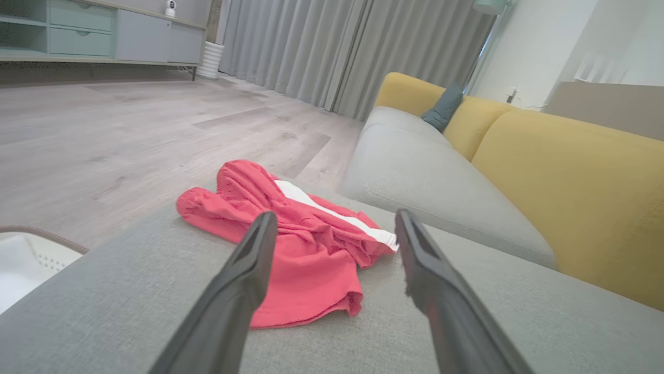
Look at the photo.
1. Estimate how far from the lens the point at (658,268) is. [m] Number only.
0.61
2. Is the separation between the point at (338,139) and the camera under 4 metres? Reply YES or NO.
YES
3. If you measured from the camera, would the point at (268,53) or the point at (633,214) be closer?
point at (633,214)
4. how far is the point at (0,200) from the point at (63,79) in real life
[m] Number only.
1.47
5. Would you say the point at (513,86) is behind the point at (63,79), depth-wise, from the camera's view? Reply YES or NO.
YES
